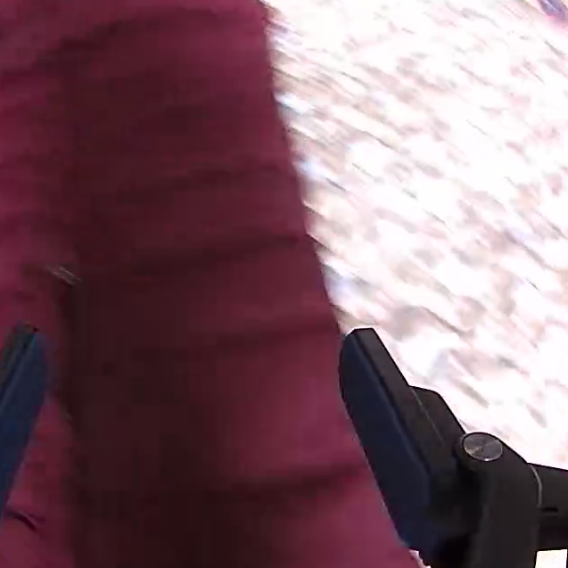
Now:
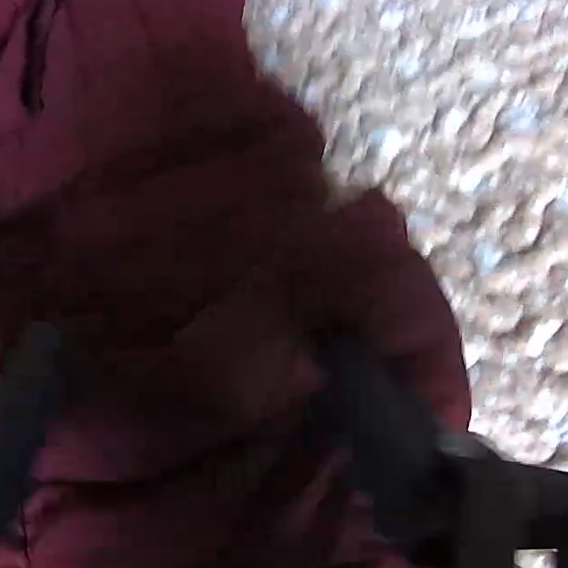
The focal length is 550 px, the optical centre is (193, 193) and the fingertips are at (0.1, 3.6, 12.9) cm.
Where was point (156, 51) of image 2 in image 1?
out of view
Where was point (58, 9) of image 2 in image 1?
out of view
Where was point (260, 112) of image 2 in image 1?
[236, 10]
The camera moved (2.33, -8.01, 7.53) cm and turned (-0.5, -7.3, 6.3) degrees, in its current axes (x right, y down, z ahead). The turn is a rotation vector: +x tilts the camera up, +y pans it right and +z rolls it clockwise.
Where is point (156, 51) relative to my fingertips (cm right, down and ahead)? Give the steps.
Match in image 1: out of view, so can't triangulate
Depth ~ 23.0 cm
Right of the camera ~ -1.6 cm
Down from the camera ~ -6.1 cm
Offset = (right, down, depth) - fingertips = (-1.6, -6.1, 23.0) - (0.1, 3.6, 12.9) = (-1.7, -9.7, 10.1) cm
Between the fingers? no
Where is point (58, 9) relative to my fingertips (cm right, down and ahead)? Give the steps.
Match in image 1: out of view, so can't triangulate
Depth ~ 24.8 cm
Right of the camera ~ -6.5 cm
Down from the camera ~ -8.8 cm
Offset = (right, down, depth) - fingertips = (-6.5, -8.8, 24.8) - (0.1, 3.6, 12.9) = (-6.6, -12.4, 11.9) cm
Between the fingers? no
